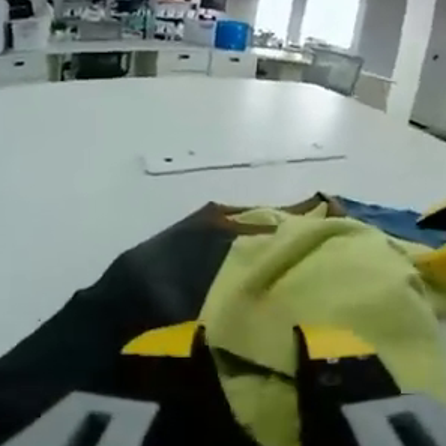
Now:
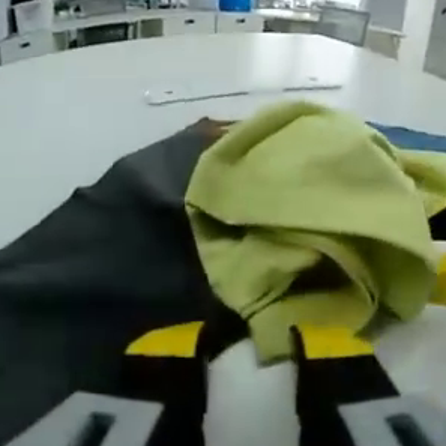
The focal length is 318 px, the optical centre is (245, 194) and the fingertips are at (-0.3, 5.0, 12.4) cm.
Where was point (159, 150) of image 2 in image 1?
[164, 244]
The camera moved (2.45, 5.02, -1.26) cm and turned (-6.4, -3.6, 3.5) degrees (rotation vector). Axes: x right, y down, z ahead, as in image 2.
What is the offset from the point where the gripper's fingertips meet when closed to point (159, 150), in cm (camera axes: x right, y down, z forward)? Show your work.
In image 1: (164, 244)
Lens distortion: small
With the camera's turn undone = (164, 244) rotated by (6.4, 3.6, -3.5) degrees = (188, 212)
Parallax in y = 212 - 150 = 62 px
Pixels from centre = 212 - 194 = 18 px
Depth = (focal length × move down - pixels from centre × move ahead) / parallax = (318 × 5.02 - 18 × (-1.26)) / 62 = (1596.36 - (-22.68)) / 62 = 1619.04 / 62 = 26.1 cm
Right of the camera ≈ -7.3 cm
Down from the camera ≈ -3.7 cm
From the fingertips = (right, down, depth) - fingertips = (-7.3, -3.7, 26.1) - (-0.3, 5.0, 12.4) = (-7.0, -8.7, 13.7) cm
Would the fingertips close on that exact spot? no
